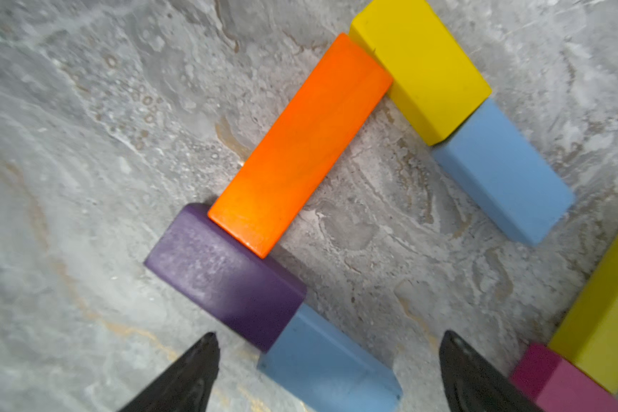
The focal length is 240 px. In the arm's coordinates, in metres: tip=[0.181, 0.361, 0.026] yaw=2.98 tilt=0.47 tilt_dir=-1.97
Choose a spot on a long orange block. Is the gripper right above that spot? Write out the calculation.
Long orange block: at (300, 144)
Going straight down, the gripper lands at: (331, 334)
Gap right in the image ≈ -0.013 m
Gap up in the image ≈ 0.076 m
Image right, in the arm's axes = (cos(yaw), sin(yaw)) = (cos(2.98), sin(2.98)) = (-0.987, 0.161)
Image up, in the arm's axes = (-sin(yaw), cos(yaw)) = (-0.161, -0.987)
Move = gap right * image right + gap up * image up = -0.013 * (-0.987, 0.161) + 0.076 * (-0.161, -0.987) = (0.001, -0.077) m
New position = tip + move = (0.181, 0.361) + (0.001, -0.077) = (0.182, 0.284) m
Distance to move = sqrt(0.001^2 + (-0.077)^2) = 0.077 m
Lined up (within 0.02 m)? 0.077 >= 0.02, so no
